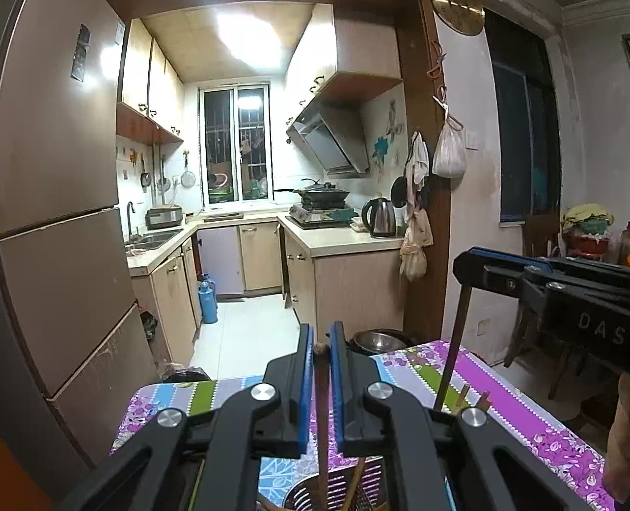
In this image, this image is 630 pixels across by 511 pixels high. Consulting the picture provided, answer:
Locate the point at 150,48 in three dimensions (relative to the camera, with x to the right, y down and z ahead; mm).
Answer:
(-1140, -1433, 1475)

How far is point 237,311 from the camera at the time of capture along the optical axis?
8.608ft

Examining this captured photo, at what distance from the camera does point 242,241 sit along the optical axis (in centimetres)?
275.0

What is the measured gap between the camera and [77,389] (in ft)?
1.615

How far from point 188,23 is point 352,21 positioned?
1170mm

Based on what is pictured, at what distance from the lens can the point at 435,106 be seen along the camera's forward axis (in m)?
1.134

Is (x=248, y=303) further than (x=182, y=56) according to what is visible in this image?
Yes

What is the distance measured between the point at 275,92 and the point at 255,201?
1.252 meters

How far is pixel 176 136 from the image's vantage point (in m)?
2.448

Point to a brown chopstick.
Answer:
(322, 427)

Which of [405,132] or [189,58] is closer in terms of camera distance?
[405,132]

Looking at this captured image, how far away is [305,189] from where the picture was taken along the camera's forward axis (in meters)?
2.096

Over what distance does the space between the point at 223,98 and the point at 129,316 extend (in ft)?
9.353

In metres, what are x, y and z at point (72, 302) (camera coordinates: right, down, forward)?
(-0.587, 0.109, 0.547)

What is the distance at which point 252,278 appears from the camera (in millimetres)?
2884

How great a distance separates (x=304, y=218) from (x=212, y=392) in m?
1.561

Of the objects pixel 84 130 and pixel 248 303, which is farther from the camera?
pixel 248 303

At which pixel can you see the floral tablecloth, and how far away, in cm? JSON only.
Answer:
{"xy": [517, 408], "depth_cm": 40.6}

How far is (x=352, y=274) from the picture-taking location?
4.951 ft
